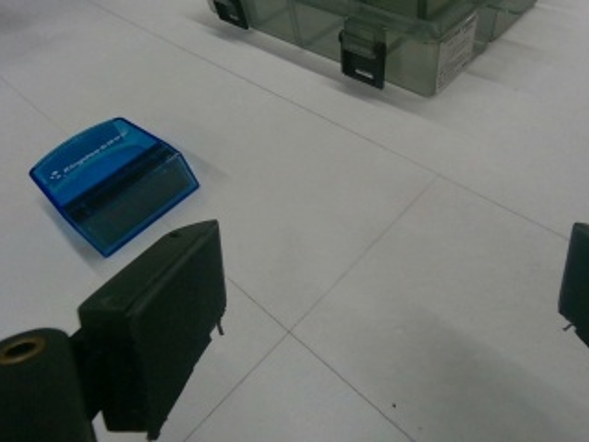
Query: Any idea how wide the case seen at 113,181 is? (in millimetres) Spell it out.
Result: Forty-nine millimetres
Query: Quick one: depth of the box seen at 398,43? (in millimetres) Spell it out.
Result: One hundred ninety-two millimetres
Query: Please compute the straight-line distance between the box seen at 398,43 and the case seen at 113,181. (in millimetres) Spell it out.
Result: One hundred forty-two millimetres
